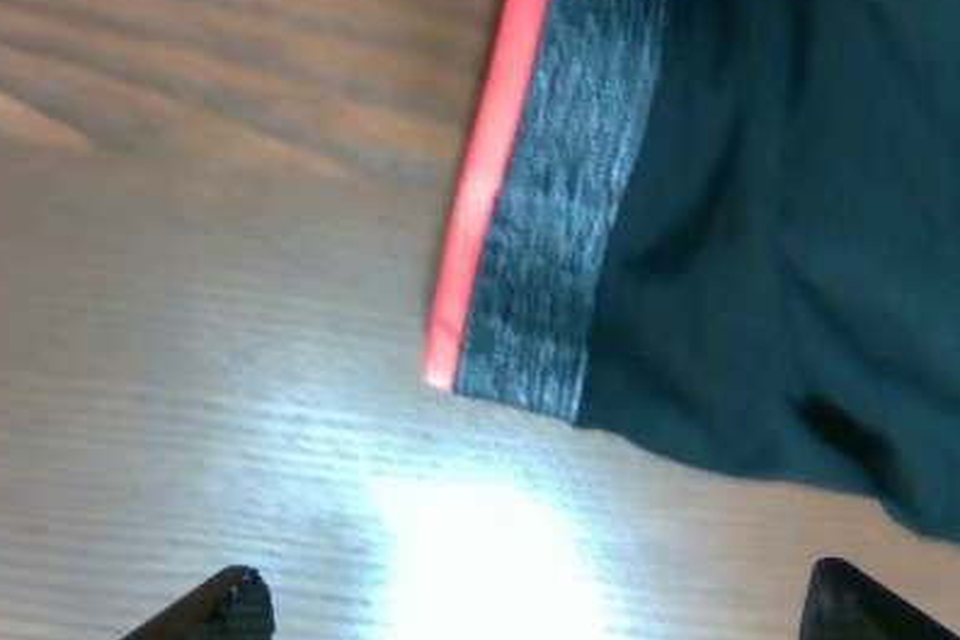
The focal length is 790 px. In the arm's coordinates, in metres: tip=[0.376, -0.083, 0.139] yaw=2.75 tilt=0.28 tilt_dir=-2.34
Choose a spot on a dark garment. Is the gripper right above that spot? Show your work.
Dark garment: pixel (936, 260)
Spot straight below the gripper: (466, 341)
Gap right in the picture ~ 0.148 m
Gap up in the picture ~ 0.024 m
Picture right, in the arm's axes = (cos(yaw), sin(yaw)) = (cos(2.75), sin(2.75)) = (-0.924, 0.382)
Picture up, in the arm's axes = (-sin(yaw), cos(yaw)) = (-0.382, -0.924)
Move = gap right * picture right + gap up * picture up = 0.148 * (-0.924, 0.382) + 0.024 * (-0.382, -0.924) = (-0.146, 0.034) m
New position = tip + move = (0.376, -0.083) + (-0.146, 0.034) = (0.230, -0.049) m
Distance to move = sqrt((-0.146)**2 + 0.034**2) = 0.150 m
Lined up (within 0.02 m)? 0.150 >= 0.02, so no
